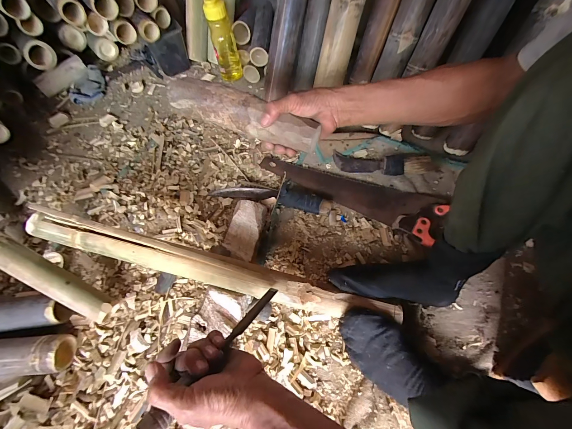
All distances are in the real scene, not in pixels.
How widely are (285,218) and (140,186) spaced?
368 mm

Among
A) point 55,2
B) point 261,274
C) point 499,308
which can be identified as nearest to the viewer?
point 261,274

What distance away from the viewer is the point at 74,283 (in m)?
0.461

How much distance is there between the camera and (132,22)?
669 millimetres

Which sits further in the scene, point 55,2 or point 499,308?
point 55,2

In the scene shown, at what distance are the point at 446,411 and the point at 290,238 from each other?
40.6cm

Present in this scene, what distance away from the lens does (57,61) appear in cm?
75.4

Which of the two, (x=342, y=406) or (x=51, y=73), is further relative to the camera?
(x=51, y=73)

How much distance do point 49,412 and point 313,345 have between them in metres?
0.452

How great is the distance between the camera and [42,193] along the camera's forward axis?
63.3 centimetres

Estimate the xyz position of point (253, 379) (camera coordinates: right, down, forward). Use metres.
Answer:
(-0.037, 0.187, 0.291)

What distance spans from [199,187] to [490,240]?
0.574 meters

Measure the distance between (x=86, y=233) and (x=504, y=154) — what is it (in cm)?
58.7

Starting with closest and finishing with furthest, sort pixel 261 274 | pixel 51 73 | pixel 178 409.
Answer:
pixel 178 409 → pixel 261 274 → pixel 51 73

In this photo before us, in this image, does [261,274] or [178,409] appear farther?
[261,274]

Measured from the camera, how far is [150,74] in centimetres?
83.6

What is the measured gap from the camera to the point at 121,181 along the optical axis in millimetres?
647

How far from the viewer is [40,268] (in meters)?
0.450

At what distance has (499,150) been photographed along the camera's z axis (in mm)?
256

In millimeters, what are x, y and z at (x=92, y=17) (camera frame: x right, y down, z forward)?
(-490, -498, 652)

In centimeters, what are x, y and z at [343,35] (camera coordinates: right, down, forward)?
(12.4, -38.6, 55.6)

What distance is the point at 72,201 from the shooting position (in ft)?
2.030

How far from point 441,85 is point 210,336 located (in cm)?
46.0
